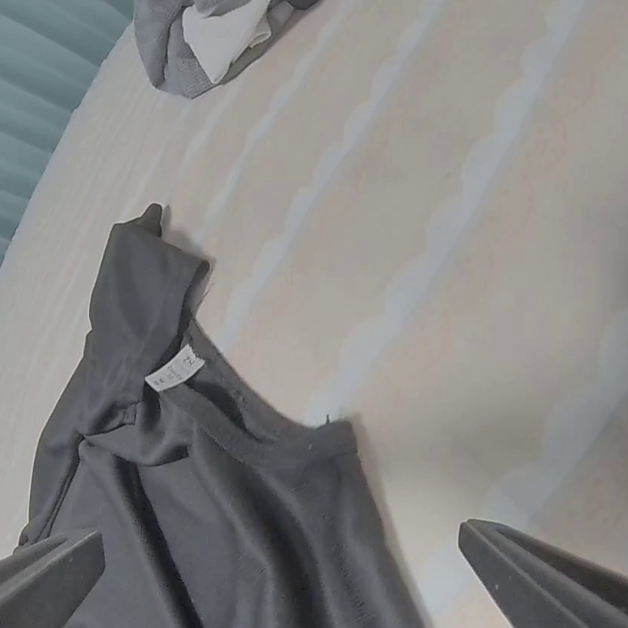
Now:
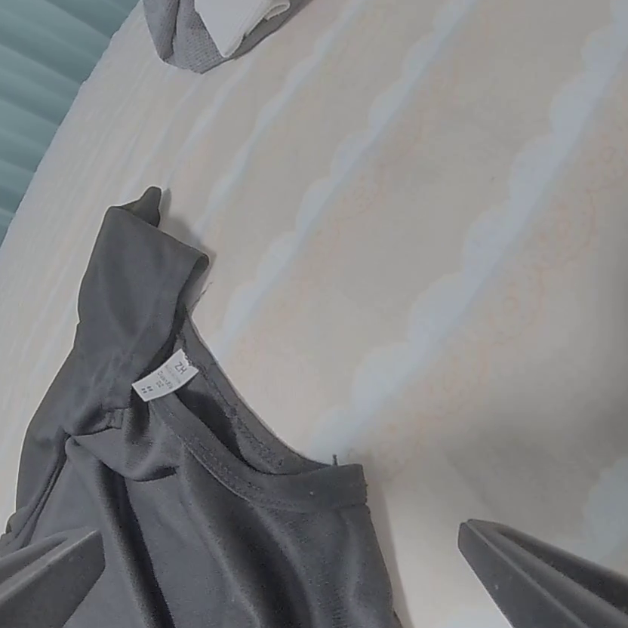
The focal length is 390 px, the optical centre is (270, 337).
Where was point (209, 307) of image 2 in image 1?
[211, 306]
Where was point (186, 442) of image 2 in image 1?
[198, 420]
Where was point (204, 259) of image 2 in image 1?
[205, 264]
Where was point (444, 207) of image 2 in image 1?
[408, 202]
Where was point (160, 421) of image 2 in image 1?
[172, 407]
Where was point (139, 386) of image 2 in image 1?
[151, 379]
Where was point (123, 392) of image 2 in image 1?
[136, 387]
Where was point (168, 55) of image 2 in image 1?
[160, 82]
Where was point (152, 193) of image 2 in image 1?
[154, 209]
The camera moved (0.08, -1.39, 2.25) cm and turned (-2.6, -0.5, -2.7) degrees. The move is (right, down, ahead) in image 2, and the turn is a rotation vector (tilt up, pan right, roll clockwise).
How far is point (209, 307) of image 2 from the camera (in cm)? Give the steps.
In image 1: (211, 306)
Lens distortion: small
With the camera's turn undone = (211, 306) rotated by (2.6, 0.5, 2.7) degrees = (216, 285)
Parallax in y = 285 - 307 = -22 px
Pixels from centre = 285 - 337 = -52 px
Depth = (focal length * move down - pixels from centre * move ahead) / parallax = (390 * (-1.39) - (-52) * 2.25) / (-22) = (-542.1 - (-117)) / (-22) = -425.1 / (-22) = 19.3 cm
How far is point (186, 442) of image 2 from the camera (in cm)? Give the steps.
In image 1: (198, 420)
Lens distortion: small
With the camera's turn undone = (198, 420) rotated by (2.6, 0.5, 2.7) degrees = (199, 398)
Parallax in y = 398 - 442 = -44 px
Pixels from centre = 398 - 337 = 61 px
Depth = (focal length * move down - pixels from centre * move ahead) / parallax = (390 * (-1.39) - 61 * 2.25) / (-44) = (-542.1 - 137.25) / (-44) = -679.35 / (-44) = 15.4 cm
